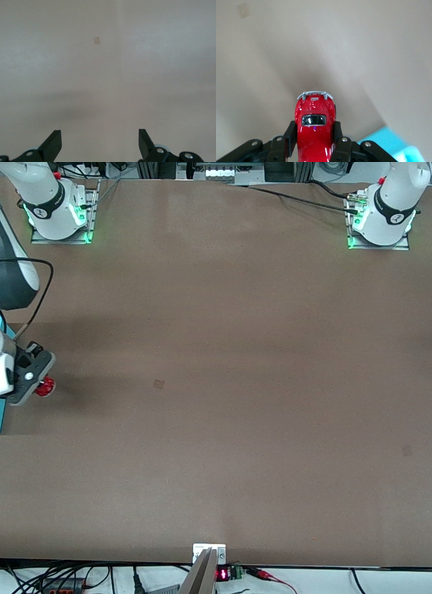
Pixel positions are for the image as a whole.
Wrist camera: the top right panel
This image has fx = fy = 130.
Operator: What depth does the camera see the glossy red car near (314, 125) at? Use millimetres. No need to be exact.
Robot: 126 mm
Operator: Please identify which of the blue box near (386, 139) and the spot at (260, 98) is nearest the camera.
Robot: the blue box near (386, 139)
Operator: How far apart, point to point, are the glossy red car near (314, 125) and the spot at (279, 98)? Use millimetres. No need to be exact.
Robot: 228 mm
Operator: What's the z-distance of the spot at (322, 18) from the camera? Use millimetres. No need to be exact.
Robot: 297 mm
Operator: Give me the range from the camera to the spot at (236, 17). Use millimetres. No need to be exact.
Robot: 298 mm
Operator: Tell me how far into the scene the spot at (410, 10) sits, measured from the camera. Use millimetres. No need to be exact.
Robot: 293 mm
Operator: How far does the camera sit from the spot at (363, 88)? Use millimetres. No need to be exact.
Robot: 323 mm
